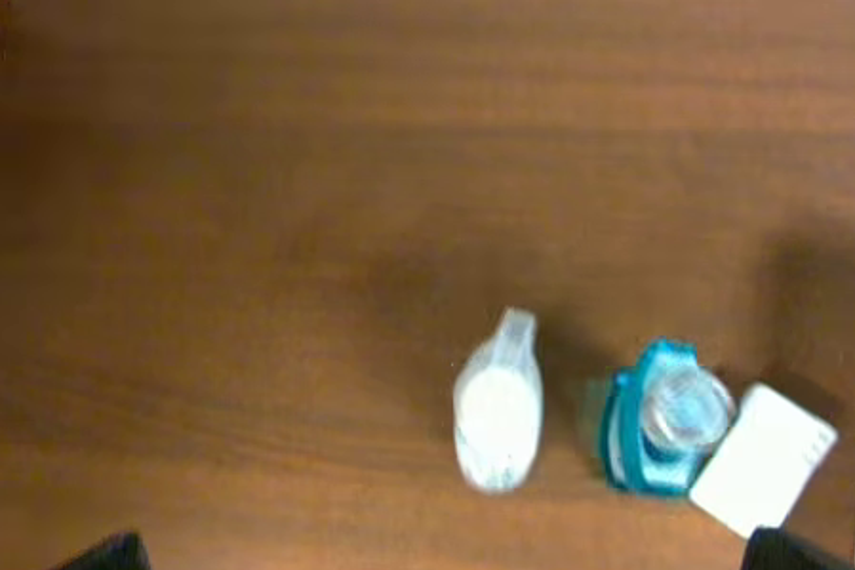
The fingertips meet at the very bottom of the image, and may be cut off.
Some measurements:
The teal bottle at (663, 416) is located 0.18 metres from the end effector's fingertips.
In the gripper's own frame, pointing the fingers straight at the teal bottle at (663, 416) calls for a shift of 0.09 metres to the right and 0.07 metres down.
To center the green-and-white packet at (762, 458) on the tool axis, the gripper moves 0.19 metres to the right and 0.16 metres down.
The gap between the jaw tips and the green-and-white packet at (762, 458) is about 0.35 metres.
